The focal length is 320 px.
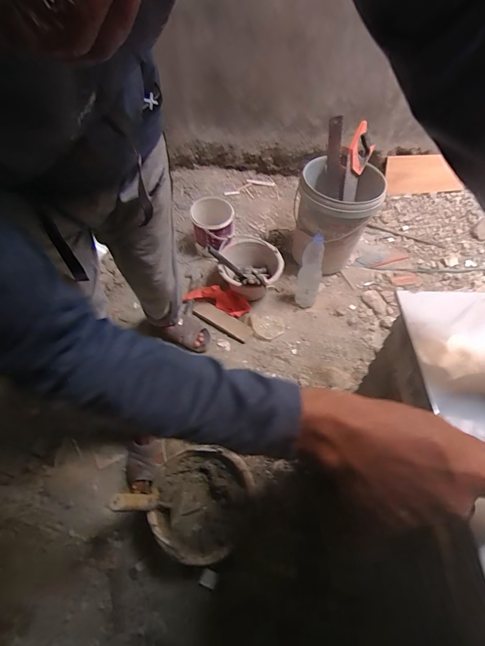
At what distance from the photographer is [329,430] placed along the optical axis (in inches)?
9.04

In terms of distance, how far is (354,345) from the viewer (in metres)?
1.268

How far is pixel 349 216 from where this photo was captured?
3.996 ft

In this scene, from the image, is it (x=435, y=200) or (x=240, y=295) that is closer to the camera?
(x=240, y=295)

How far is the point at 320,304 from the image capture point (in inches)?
54.97

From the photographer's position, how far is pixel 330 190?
1313mm

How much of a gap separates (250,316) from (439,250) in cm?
100.8

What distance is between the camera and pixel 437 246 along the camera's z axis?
62.40 inches

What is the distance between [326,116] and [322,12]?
37.0 centimetres

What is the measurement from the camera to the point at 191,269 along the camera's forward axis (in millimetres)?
1495

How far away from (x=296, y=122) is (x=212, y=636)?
6.353 feet

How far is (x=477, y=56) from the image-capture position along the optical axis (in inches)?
8.54

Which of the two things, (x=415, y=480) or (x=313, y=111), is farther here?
(x=313, y=111)

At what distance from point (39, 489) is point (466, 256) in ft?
6.413

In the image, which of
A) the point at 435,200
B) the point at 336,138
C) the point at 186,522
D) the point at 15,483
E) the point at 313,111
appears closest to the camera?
the point at 186,522

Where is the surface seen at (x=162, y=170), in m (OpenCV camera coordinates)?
(-0.153, -0.291, 0.620)

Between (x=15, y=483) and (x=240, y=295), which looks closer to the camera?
(x=15, y=483)

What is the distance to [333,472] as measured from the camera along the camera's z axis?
94.9cm

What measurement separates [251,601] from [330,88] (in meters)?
1.892

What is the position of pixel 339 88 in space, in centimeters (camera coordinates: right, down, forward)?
(42.5, -102.5, 141.9)

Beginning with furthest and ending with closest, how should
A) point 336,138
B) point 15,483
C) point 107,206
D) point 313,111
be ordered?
1. point 313,111
2. point 336,138
3. point 15,483
4. point 107,206

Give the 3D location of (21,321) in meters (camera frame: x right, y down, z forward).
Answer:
(-0.153, -0.001, 0.224)

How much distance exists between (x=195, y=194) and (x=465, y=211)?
4.686 feet
